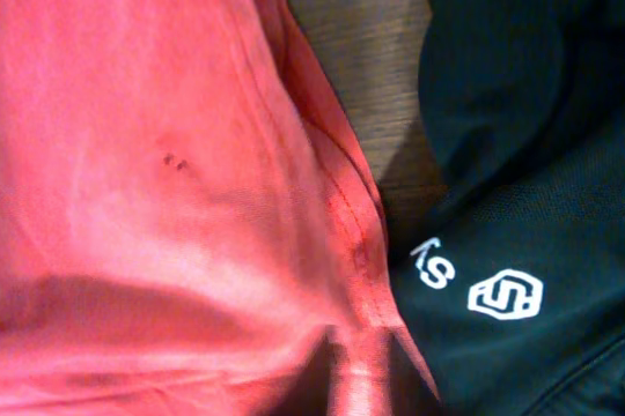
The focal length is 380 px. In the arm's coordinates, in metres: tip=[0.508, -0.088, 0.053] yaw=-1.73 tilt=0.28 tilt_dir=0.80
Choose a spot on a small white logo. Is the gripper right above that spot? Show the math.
Small white logo: pixel (505, 296)
Going straight down, the gripper lands at: (387, 273)
Gap right in the picture ≈ 0.039 m
Gap up in the picture ≈ 0.000 m
Picture right, in the arm's axes = (cos(yaw), sin(yaw)) = (cos(-1.73), sin(-1.73)) = (-0.159, -0.987)
Picture up, in the arm's axes = (-sin(yaw), cos(yaw)) = (0.987, -0.159)
Move = gap right × picture right + gap up × picture up = 0.039 × (-0.159, -0.987) + 0.000 × (0.987, -0.159) = (-0.006, -0.038) m
New position = tip + move = (0.508, -0.088) + (-0.006, -0.038) = (0.502, -0.126) m
Distance to move = √((-0.006)² + (-0.038)²) = 0.038 m
Lined up (within 0.02 m)? 0.038 ≥ 0.02, so no
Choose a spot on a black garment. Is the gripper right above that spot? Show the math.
Black garment: pixel (576, 88)
Going straight down, the gripper lands at: (387, 273)
Gap right in the picture ≈ 0.053 m
Gap up in the picture ≈ 0.063 m
Picture right, in the arm's axes = (cos(yaw), sin(yaw)) = (cos(-1.73), sin(-1.73)) = (-0.159, -0.987)
Picture up, in the arm's axes = (-sin(yaw), cos(yaw)) = (0.987, -0.159)
Move = gap right × picture right + gap up × picture up = 0.053 × (-0.159, -0.987) + 0.063 × (0.987, -0.159) = (0.054, -0.062) m
New position = tip + move = (0.508, -0.088) + (0.054, -0.062) = (0.562, -0.150) m
Distance to move = √(0.054² + (-0.062)²) = 0.082 m
Lined up (within 0.02 m)? 0.082 ≥ 0.02, so no
